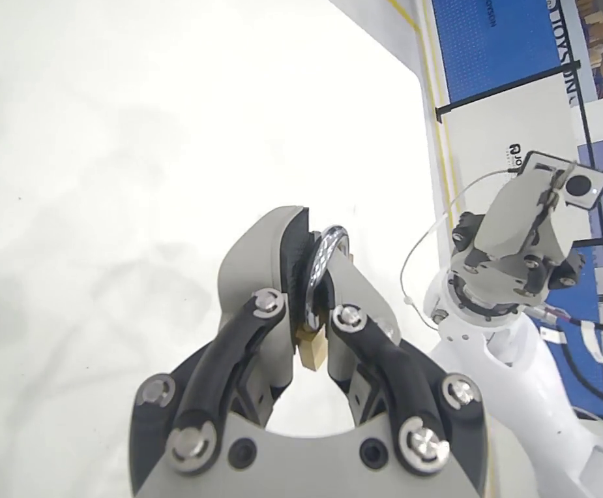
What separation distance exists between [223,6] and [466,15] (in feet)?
11.304

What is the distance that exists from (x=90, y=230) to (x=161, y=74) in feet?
0.421

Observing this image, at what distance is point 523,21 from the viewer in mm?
2374

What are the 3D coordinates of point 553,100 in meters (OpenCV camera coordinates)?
(2.082, -1.227, 2.356)

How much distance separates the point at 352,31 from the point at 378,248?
1.091 ft

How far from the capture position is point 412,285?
1.859 feet

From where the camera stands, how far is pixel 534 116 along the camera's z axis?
2458 millimetres

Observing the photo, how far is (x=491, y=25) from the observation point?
99.78 inches

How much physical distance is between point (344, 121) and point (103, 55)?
0.295 metres

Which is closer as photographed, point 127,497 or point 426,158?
point 127,497

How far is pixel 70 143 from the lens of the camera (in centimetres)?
18.7

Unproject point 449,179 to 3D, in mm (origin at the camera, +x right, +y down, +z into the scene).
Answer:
(1458, -680, 2974)

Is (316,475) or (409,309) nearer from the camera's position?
(316,475)

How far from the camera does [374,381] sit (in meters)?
0.079

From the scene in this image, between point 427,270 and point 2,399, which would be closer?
point 2,399

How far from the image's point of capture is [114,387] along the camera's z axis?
20.3 centimetres

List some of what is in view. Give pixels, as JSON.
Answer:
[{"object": "silver shackle", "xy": [330, 243]}]

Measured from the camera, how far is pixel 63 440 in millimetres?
181
